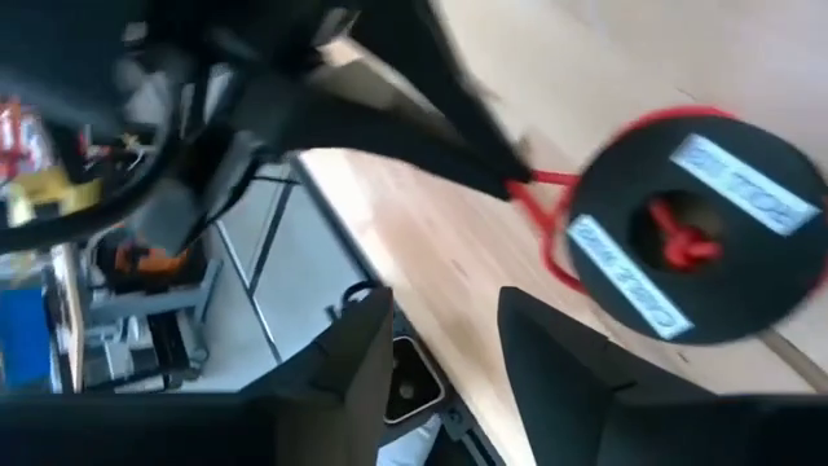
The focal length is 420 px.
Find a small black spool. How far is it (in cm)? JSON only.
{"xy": [731, 297], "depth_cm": 11.5}
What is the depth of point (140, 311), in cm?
276.4
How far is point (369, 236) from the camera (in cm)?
29.0
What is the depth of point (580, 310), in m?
0.182
